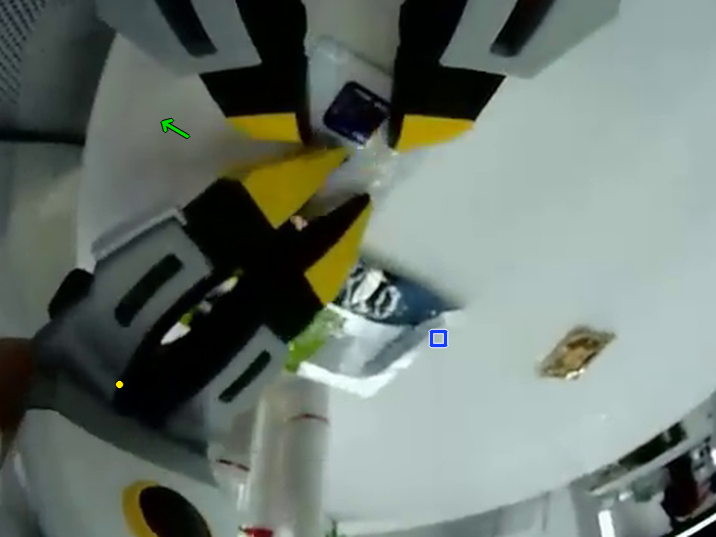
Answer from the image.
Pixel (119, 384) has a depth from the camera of 3.0 in.
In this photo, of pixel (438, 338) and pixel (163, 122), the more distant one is pixel (438, 338).
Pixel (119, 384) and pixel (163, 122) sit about 4.6 in from each other.
